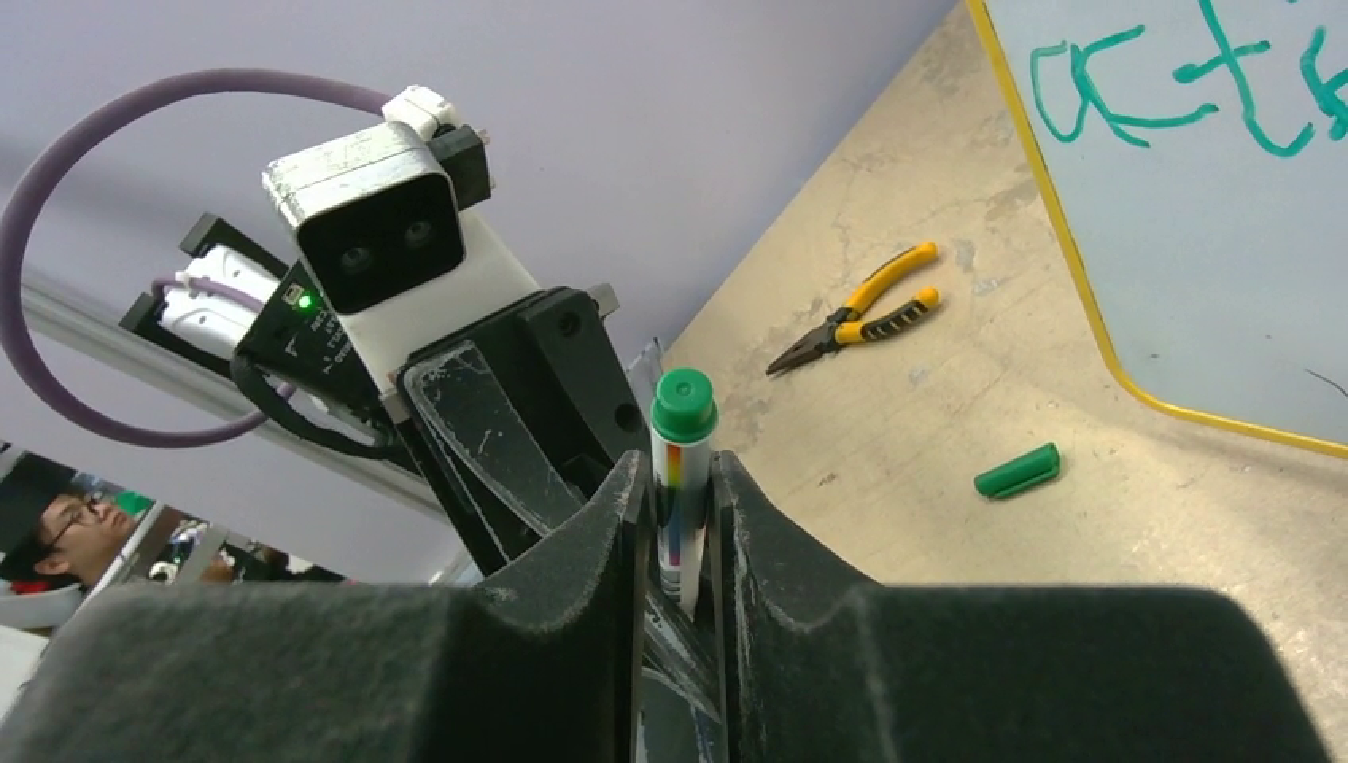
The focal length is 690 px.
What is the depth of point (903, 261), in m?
0.48
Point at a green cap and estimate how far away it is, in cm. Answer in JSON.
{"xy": [1018, 471], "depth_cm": 33.4}
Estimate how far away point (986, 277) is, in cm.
43.3
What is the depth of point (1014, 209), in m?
0.44
